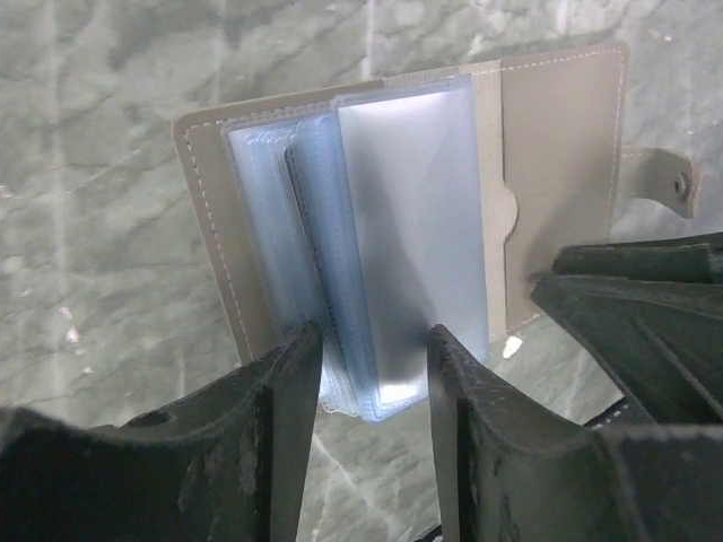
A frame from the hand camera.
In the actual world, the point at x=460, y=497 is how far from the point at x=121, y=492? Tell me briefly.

The point at x=460, y=497 and the point at x=121, y=492 sit about 1.9 inches from each other.

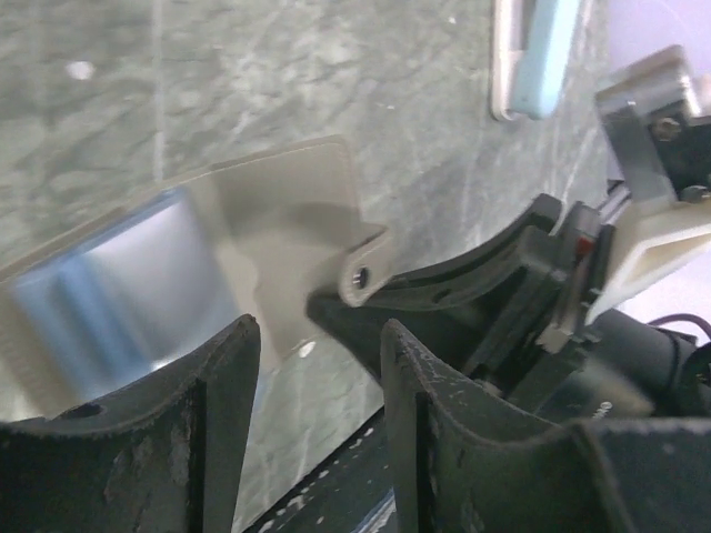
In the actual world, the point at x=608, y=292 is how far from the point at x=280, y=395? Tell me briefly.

The point at x=608, y=292 and the point at x=280, y=395 sit about 6.4 inches from each other.

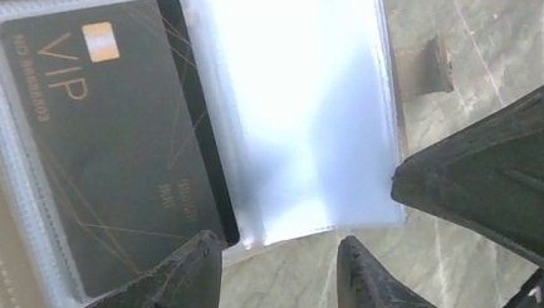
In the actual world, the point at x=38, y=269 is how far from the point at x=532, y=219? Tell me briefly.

The point at x=38, y=269 and the point at x=532, y=219 sit about 6.0 inches from each other.

